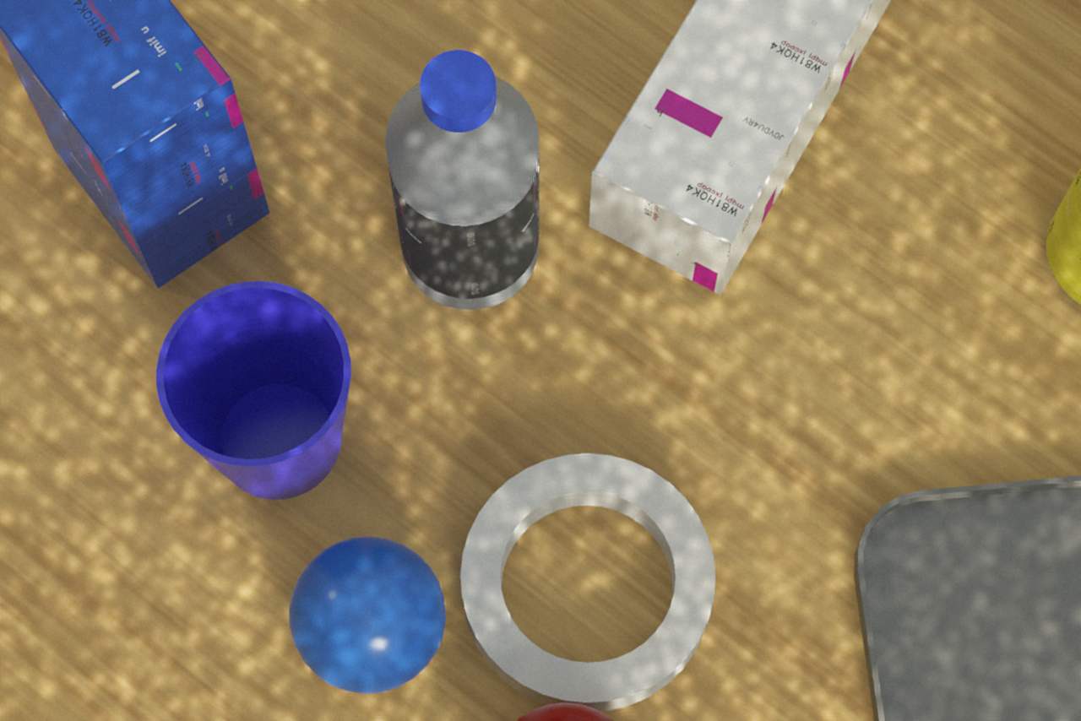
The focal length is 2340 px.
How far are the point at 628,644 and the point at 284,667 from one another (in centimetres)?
15.1

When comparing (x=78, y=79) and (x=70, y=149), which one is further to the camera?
(x=70, y=149)

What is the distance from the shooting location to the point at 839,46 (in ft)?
3.433

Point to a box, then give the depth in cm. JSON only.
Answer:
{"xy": [139, 122], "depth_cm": 94.6}

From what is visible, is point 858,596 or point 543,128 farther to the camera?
point 543,128

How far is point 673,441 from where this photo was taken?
1.056m

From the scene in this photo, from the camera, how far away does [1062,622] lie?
1.027m

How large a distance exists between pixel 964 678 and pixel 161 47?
0.436 meters

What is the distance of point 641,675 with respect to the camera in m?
0.998

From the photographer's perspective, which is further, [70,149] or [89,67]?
[70,149]

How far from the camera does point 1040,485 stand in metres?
1.037

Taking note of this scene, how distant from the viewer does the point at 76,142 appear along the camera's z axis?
980 mm

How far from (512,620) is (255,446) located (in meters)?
0.145

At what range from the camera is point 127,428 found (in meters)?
1.058

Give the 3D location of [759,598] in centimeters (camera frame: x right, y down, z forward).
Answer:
(9.7, 10.5, 103.3)

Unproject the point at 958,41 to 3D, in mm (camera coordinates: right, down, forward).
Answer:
(201, -153, 1120)

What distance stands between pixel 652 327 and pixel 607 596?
128 mm

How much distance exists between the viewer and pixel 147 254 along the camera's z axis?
1040 millimetres
